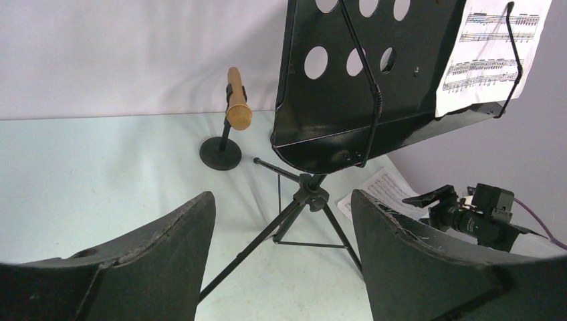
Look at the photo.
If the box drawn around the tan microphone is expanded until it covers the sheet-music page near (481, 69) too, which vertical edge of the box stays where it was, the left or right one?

left

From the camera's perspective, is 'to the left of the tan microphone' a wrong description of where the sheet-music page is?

yes

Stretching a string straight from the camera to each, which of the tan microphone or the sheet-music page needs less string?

the sheet-music page

